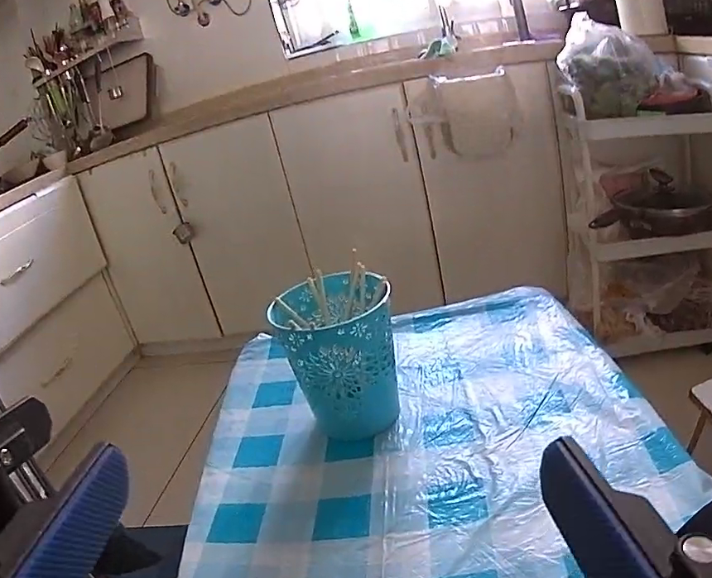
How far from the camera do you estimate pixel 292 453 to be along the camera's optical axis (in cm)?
56.4

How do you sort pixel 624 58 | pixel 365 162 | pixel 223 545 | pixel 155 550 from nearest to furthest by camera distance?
1. pixel 223 545
2. pixel 624 58
3. pixel 155 550
4. pixel 365 162

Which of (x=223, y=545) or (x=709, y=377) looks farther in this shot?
(x=709, y=377)

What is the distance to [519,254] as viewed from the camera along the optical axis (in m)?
1.370

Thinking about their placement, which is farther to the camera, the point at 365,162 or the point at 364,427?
the point at 365,162

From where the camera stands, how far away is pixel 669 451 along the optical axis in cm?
40.5

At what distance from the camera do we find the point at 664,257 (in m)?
1.128

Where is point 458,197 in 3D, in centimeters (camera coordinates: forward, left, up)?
(132.7, -27.3, 24.5)

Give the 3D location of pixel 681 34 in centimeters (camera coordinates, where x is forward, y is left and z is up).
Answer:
(104.9, -89.2, 69.9)

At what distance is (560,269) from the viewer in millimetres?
1372

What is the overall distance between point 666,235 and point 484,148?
47.6 centimetres

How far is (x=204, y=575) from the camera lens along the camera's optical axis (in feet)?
1.350

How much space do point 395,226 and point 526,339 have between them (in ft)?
2.592

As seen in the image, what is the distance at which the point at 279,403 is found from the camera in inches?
25.95

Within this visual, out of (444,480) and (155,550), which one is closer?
(444,480)

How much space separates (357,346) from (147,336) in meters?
1.445

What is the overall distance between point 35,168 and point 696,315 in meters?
2.392

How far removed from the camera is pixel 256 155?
1376 millimetres

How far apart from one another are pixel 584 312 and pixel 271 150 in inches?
37.03

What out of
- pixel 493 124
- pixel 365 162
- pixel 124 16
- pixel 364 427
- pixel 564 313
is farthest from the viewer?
pixel 124 16

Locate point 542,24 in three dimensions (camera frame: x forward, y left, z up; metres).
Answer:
(1.562, -0.675, 0.950)

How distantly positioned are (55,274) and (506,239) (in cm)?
132.8

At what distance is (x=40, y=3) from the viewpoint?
168.6cm
